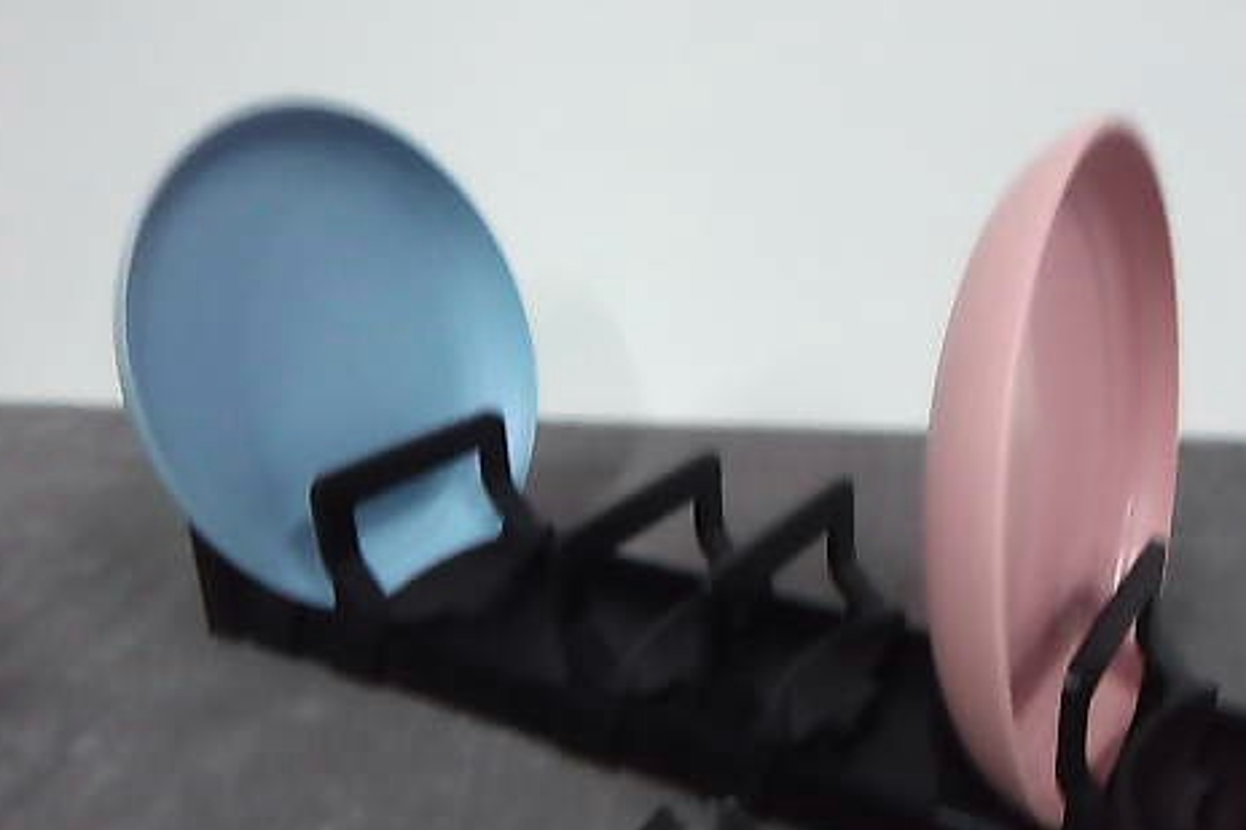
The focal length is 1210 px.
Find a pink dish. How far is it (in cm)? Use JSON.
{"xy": [1053, 409], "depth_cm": 38.7}
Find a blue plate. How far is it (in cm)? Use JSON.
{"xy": [320, 296], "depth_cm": 49.4}
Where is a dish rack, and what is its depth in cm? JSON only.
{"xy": [726, 686], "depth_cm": 38.2}
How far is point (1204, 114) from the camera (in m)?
0.643
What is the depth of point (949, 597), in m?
0.286
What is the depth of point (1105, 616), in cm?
34.7
